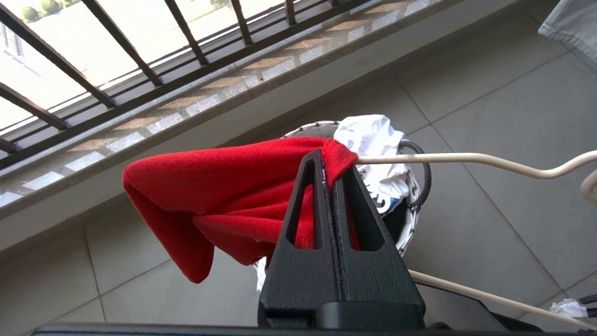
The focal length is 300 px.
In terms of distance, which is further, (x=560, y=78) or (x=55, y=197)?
(x=560, y=78)

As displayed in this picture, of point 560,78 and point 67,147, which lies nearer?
point 67,147

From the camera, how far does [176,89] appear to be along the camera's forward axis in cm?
82.9

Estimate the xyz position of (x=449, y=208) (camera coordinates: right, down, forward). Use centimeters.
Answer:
(47.8, 11.3, 95.3)

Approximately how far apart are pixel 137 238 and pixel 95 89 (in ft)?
1.674

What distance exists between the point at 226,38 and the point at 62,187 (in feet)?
1.957

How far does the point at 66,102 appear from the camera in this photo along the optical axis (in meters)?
0.755

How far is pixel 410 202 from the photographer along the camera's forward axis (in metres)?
0.609

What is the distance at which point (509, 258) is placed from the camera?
87.8 centimetres

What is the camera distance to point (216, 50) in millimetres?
805

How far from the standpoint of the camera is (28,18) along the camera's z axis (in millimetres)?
576

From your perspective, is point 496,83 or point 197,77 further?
point 496,83

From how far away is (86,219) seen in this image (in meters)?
1.004

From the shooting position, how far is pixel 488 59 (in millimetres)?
1135

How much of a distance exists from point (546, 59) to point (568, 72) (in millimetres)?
82

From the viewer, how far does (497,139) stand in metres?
1.015

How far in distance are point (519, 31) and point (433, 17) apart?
0.465 meters

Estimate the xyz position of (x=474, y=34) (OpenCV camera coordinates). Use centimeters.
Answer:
(68.9, -54.2, 117.7)

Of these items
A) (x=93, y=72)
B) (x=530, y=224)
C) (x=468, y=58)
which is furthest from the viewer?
(x=468, y=58)

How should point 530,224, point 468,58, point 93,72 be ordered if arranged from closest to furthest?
point 93,72 < point 530,224 < point 468,58

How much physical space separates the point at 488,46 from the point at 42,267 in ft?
5.839

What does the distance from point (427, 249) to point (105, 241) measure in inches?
41.11

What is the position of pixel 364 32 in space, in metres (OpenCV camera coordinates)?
(0.193, -0.409, 0.881)
